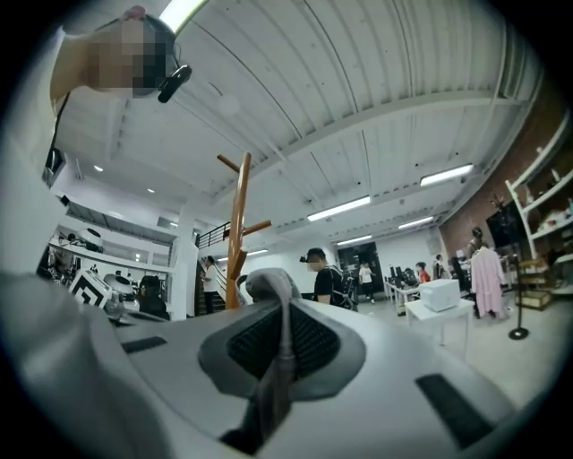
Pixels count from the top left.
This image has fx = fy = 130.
* **the stand at [237, 232] range from camera:** 0.3 metres
* **front-most of the spot at pixel [193, 207], the spot at pixel [277, 224]:** the spot at pixel [193, 207]
* **depth of the spot at pixel [187, 255]:** 1.7 metres
* **depth reading for the spot at pixel [383, 309]:** 3.1 metres
* **the spot at pixel [410, 258] camera distance:** 3.7 metres
* **camera range to the spot at pixel [401, 299]:** 2.5 metres
